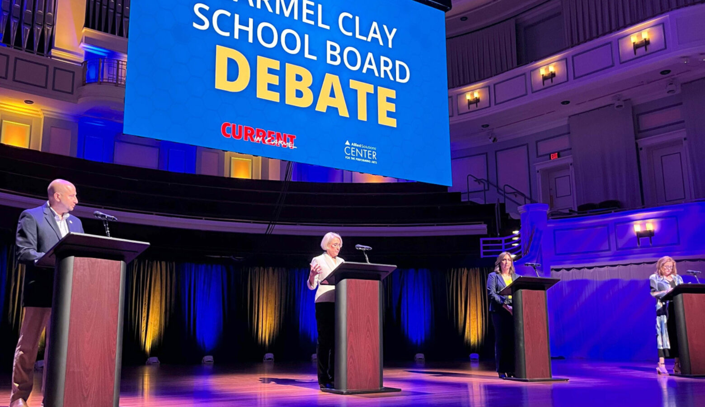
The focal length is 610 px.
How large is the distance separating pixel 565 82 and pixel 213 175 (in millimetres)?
6914

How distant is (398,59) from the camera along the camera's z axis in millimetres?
5285

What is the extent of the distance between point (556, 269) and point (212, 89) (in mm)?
7197

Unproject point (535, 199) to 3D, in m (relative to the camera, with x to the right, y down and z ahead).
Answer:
(3.80, -0.09, 12.57)

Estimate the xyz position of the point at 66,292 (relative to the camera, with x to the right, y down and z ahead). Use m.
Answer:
(-1.21, 0.38, 2.57)

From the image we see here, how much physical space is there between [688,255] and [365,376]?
21.5 ft

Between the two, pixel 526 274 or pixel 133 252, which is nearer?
pixel 133 252

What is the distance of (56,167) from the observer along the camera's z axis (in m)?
8.62

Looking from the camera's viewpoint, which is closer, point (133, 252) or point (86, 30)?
point (133, 252)

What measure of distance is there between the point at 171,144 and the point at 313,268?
8630 millimetres

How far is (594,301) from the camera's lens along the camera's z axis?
30.8 ft

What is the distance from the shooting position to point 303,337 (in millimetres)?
10719

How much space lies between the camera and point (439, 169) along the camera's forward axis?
17.3 ft

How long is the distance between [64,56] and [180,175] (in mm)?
3277

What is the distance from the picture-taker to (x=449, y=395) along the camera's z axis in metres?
3.82

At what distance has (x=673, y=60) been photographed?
10.0m

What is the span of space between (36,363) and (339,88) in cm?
577

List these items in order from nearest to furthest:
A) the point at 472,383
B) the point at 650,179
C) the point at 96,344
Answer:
the point at 96,344 → the point at 472,383 → the point at 650,179

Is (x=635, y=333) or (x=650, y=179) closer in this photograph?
(x=635, y=333)

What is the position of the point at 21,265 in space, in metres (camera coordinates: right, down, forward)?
(-4.58, 0.86, 8.38)

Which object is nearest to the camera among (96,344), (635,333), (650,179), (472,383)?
(96,344)

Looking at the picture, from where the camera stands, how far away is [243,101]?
4410mm

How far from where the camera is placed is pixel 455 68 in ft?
45.3
